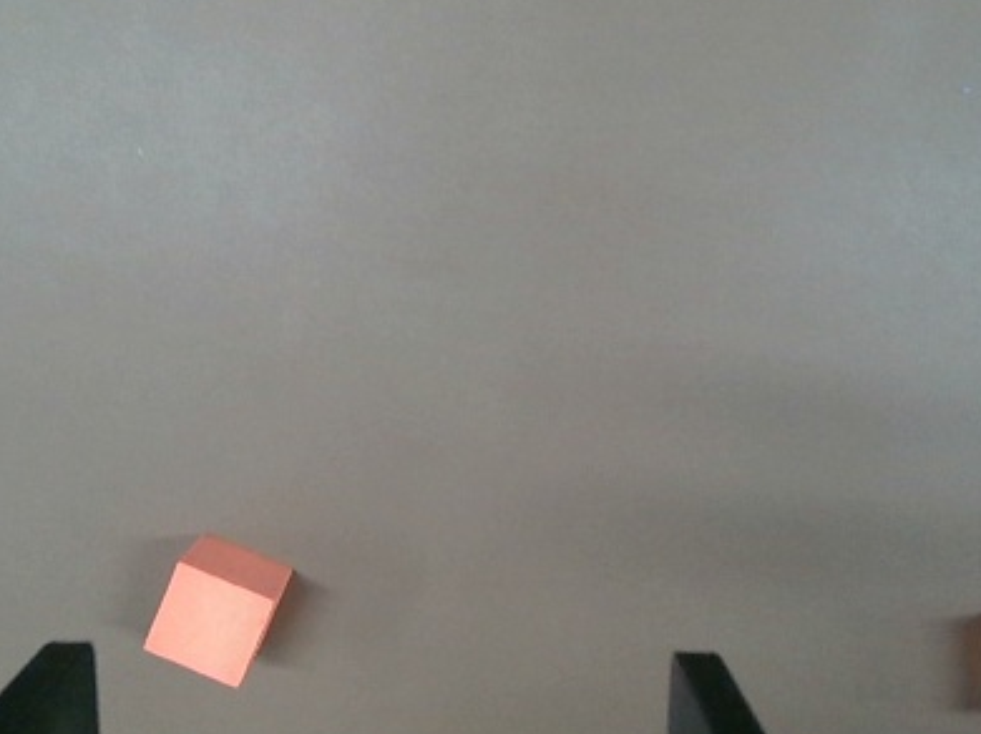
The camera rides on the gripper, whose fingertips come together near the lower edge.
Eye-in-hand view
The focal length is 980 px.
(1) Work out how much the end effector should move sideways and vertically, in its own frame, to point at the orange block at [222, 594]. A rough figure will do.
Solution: left by 12 centimeters, down by 13 centimeters
